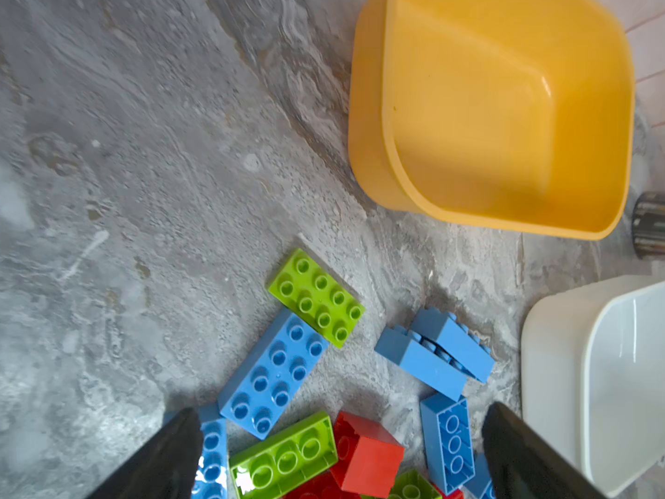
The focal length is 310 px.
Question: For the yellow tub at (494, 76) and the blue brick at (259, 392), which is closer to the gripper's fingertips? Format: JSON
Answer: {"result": "blue brick"}

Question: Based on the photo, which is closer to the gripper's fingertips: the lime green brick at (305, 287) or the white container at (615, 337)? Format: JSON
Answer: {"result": "lime green brick"}

